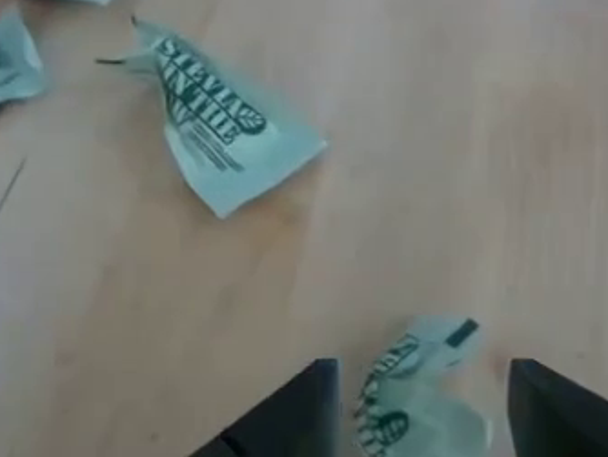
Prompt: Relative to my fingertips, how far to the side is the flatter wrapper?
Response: Left 5.1cm

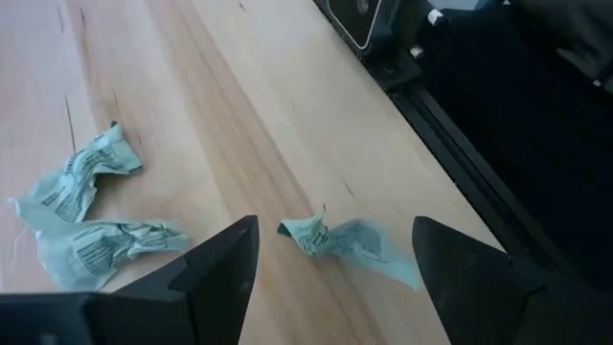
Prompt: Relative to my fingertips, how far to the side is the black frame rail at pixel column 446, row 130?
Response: Right 5.9cm

